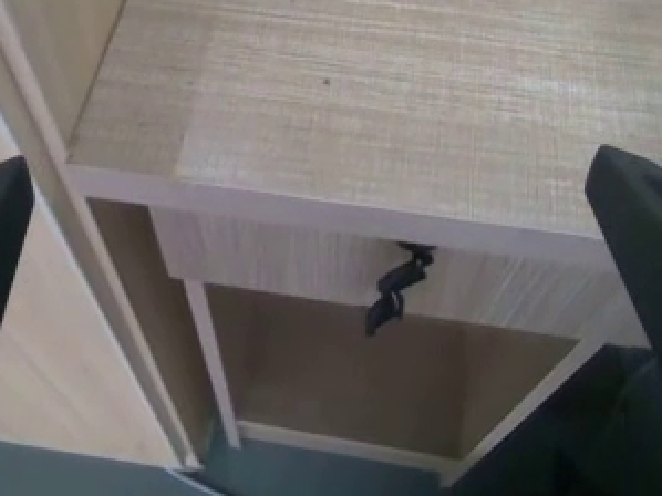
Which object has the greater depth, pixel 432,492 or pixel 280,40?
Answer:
pixel 432,492
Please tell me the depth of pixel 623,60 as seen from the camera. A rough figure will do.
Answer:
343 millimetres
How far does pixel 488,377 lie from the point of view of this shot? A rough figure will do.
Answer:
695 millimetres
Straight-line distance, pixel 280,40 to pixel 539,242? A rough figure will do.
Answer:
145 millimetres
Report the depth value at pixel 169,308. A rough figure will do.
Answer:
510 millimetres
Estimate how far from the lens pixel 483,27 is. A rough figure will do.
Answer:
346 millimetres
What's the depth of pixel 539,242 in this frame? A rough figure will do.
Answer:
303 millimetres
